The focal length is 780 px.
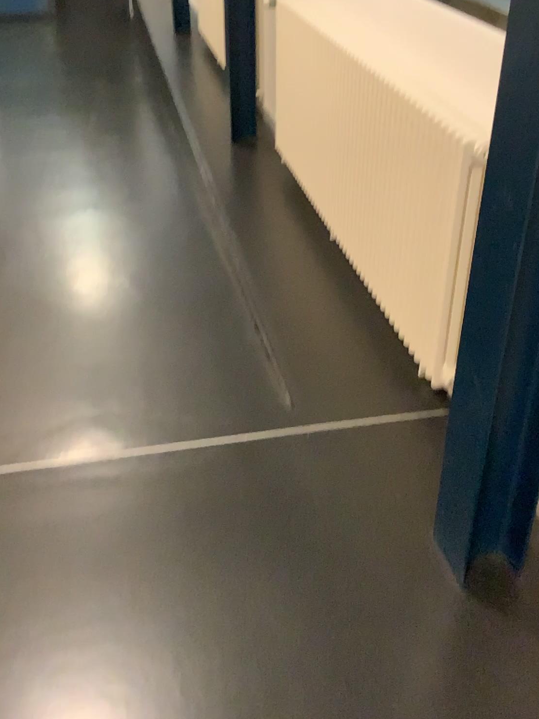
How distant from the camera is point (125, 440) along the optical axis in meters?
2.32

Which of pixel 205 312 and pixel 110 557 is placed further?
pixel 205 312

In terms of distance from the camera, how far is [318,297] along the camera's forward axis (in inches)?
118

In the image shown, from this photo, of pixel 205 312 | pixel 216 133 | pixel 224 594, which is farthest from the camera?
pixel 216 133

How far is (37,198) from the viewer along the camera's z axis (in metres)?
4.34

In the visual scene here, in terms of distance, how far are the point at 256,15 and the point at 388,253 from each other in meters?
2.20

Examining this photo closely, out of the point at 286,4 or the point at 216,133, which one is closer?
the point at 286,4

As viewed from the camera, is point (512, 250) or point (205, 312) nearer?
point (512, 250)

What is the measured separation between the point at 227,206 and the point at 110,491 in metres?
2.02

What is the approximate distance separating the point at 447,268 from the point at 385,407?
0.57 meters

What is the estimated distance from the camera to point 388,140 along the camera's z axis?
93.1 inches

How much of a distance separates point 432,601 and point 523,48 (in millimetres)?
1201

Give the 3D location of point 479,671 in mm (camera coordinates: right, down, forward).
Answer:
(436, 644, 1665)

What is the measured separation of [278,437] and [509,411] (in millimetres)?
844

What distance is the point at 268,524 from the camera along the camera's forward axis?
202 cm

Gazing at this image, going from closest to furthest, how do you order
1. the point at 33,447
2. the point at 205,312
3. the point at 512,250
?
1. the point at 512,250
2. the point at 33,447
3. the point at 205,312

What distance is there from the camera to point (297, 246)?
3.36 meters

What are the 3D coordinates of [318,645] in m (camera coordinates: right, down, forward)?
(0.11, 0.61, 1.72)

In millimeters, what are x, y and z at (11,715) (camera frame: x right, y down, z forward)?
(-511, 702, 1588)

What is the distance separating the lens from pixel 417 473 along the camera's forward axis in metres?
2.19

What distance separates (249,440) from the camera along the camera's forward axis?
2308mm

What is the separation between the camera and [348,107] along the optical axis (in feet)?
8.98

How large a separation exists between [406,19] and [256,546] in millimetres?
1668
